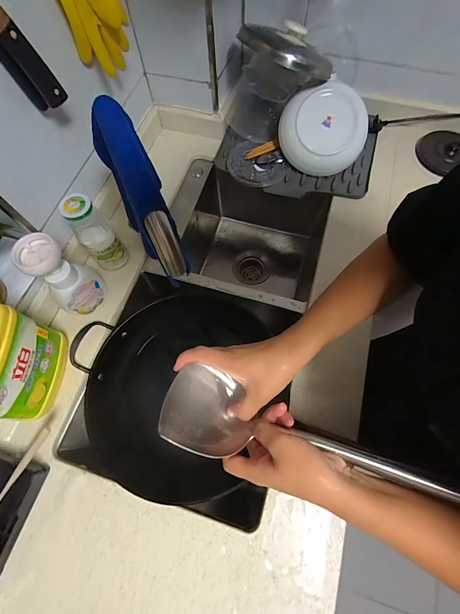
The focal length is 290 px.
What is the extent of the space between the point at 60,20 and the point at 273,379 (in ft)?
1.876

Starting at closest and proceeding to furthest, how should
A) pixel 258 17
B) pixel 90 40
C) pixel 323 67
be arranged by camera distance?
pixel 90 40 → pixel 323 67 → pixel 258 17

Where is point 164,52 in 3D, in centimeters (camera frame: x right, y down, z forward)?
(-13.5, -52.7, 59.7)

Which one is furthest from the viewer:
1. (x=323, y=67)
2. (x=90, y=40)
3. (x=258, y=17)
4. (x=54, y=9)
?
(x=258, y=17)

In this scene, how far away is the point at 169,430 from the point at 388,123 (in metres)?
0.841

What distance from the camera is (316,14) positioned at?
60.3 centimetres

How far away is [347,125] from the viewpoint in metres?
0.615

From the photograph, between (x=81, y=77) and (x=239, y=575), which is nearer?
(x=239, y=575)

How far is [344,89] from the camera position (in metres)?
0.622

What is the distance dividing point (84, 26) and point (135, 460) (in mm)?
690

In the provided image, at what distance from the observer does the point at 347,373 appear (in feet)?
1.669

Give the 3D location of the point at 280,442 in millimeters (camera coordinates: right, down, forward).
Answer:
(48, 127, 270)

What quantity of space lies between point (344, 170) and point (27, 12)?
608 mm

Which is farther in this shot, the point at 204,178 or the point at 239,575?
the point at 204,178

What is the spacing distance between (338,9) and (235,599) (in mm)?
1060

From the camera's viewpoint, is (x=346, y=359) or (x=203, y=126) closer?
(x=346, y=359)

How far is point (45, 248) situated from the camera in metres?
0.432

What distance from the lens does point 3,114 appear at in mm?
392

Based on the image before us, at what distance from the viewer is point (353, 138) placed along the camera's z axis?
62.5cm

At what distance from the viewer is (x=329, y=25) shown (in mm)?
617

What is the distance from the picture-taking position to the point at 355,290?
341 millimetres

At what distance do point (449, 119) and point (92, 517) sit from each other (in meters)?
1.096

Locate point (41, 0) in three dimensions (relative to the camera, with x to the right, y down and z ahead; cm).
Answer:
(-24.7, -40.2, 37.8)
